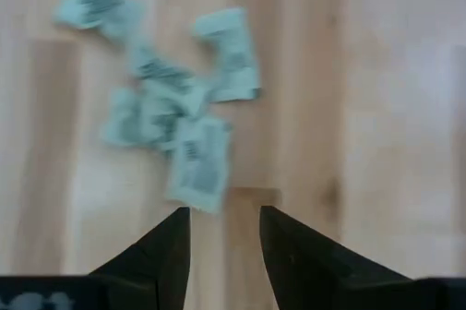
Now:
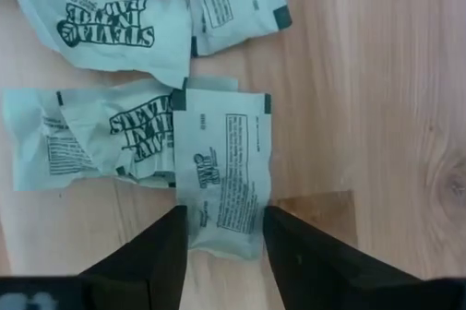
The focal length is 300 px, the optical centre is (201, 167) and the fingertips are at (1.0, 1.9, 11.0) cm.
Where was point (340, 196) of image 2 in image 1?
[271, 192]
